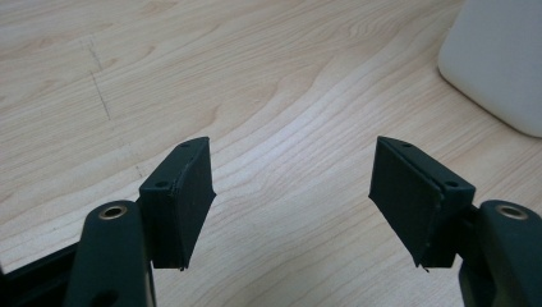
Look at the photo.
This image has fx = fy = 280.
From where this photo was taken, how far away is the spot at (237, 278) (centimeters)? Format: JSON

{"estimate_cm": 13.6}

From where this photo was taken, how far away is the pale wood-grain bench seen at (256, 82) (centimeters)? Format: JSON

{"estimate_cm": 21.6}

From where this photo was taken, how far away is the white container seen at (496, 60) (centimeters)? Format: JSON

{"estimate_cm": 18.1}

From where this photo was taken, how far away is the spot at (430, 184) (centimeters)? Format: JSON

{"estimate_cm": 7.5}

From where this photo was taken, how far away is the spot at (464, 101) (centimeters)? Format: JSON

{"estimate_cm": 20.6}

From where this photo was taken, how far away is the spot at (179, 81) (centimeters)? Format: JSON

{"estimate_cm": 21.6}

